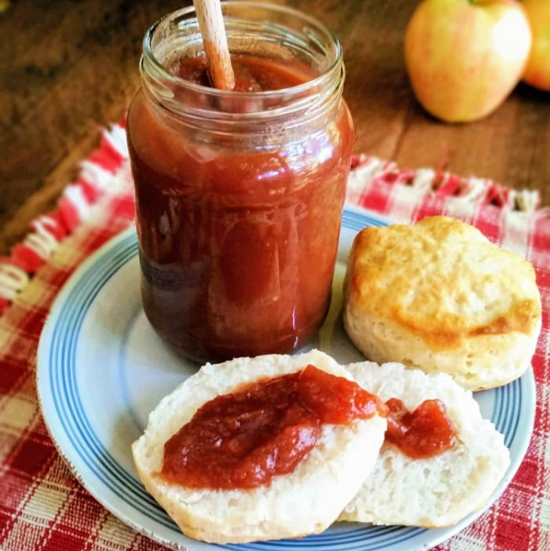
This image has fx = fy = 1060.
Q1. Would a 3 cm slot accommodate the whole biscuit @ (442,302) widthwise? Return JSON.
A1. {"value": false}

